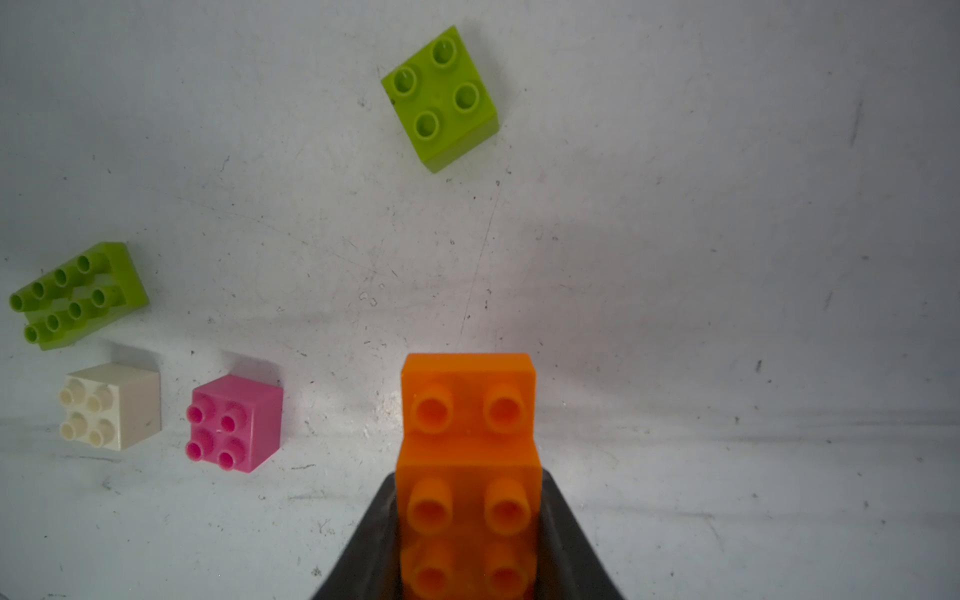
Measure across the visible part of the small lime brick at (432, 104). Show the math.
Real size ≈ 3.2 cm
Opposite edges: (400, 120), (482, 80)
Apparent size = √((482 - 400)² + (120 - 80)²) = 91 px
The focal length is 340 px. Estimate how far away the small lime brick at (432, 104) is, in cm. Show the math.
Depth = focal length · real size / apparent size = 340 · 3.2 / 91 = 12.0 cm
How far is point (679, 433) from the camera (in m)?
0.14
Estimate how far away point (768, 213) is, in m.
0.13
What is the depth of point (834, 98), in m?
0.12
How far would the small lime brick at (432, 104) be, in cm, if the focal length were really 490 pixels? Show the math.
Depth = focal length · real size / apparent size = 490 · 3.2 / 91 = 17.2 cm
